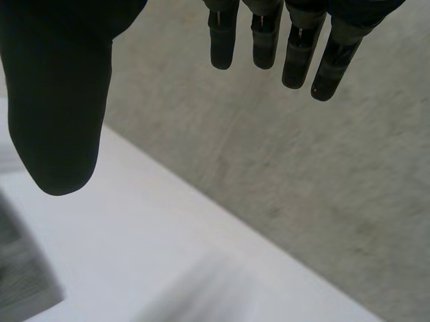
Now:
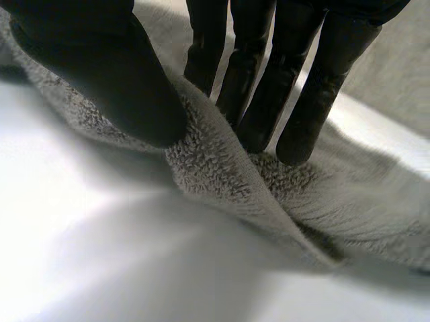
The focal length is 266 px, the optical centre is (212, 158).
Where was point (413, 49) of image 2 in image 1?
[243, 165]
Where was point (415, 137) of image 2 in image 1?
[249, 233]
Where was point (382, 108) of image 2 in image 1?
[228, 207]
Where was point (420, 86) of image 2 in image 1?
[250, 193]
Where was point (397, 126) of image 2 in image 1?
[237, 224]
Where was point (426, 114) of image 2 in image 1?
[256, 214]
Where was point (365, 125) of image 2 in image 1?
[207, 231]
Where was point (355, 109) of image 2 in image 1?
[205, 211]
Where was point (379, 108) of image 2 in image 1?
[226, 206]
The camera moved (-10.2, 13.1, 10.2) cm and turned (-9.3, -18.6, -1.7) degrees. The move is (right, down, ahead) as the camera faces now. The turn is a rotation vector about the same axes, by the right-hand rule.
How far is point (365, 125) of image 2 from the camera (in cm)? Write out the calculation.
Same point in image 1: (207, 231)
Lens distortion: small
With the camera's turn undone = (207, 231) rotated by (9.3, 18.6, 1.7) degrees = (293, 189)
Parallax in x = 293 − 365 = -72 px
Pixels from centre = 293 − 212 = 81 px
Depth = (focal length × move right − pixels from centre × move ahead) / parallax = (266 × (-10.2) − 81 × 10.2) / (-72) = (-2713.2 − 826.2) / (-72) = -3539.4 / (-72) = 49.2 cm
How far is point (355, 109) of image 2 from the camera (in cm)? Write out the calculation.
Same point in image 1: (205, 211)
Lens distortion: small
With the camera's turn undone = (205, 211) rotated by (9.3, 18.6, 1.7) degrees = (292, 169)
Parallax in x = 292 − 355 = -63 px
Pixels from centre = 292 − 212 = 80 px
Depth = (focal length × move right − pixels from centre × move ahead) / parallax = (266 × (-10.2) − 80 × 10.2) / (-63) = (-2713.2 − 816) / (-63) = -3529.2 / (-63) = 56.0 cm
